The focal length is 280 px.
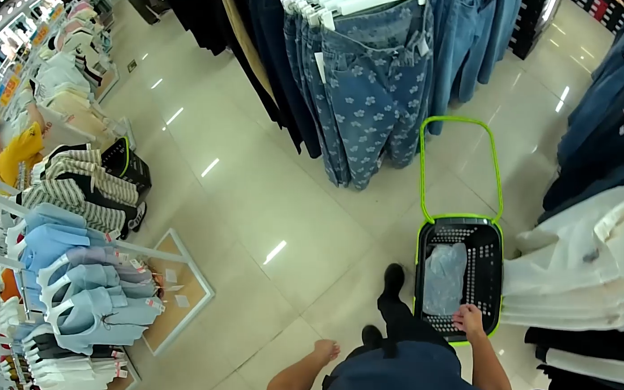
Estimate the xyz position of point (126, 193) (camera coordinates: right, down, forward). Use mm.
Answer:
(-1082, -4, 1334)

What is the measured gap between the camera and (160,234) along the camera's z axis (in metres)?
1.915

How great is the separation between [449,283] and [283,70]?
1285 millimetres

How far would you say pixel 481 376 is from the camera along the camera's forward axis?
38.8 centimetres

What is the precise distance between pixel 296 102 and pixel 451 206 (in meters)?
1.038

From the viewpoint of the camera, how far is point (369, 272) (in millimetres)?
1478

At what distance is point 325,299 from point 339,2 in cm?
139.4

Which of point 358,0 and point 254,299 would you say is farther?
point 254,299

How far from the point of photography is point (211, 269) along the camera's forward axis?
68.48 inches

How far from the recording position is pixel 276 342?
1447 millimetres

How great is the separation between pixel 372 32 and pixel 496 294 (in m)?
1.091

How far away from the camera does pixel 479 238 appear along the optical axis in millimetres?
1136

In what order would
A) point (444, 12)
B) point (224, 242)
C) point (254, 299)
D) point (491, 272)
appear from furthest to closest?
point (224, 242) → point (254, 299) → point (491, 272) → point (444, 12)

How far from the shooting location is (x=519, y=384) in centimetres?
104.8

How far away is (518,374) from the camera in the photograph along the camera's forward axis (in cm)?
106.1

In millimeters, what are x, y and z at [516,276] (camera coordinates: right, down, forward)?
(703, 295, 735)

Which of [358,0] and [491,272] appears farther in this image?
[491,272]

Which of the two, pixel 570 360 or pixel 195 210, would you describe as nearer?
pixel 570 360

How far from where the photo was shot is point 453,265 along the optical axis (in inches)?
51.62

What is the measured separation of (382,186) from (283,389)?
4.454 ft

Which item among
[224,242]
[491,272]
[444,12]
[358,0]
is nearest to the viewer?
[358,0]

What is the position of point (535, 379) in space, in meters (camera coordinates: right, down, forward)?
(1.279, 1.131, 0.937)

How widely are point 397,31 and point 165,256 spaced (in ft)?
6.067
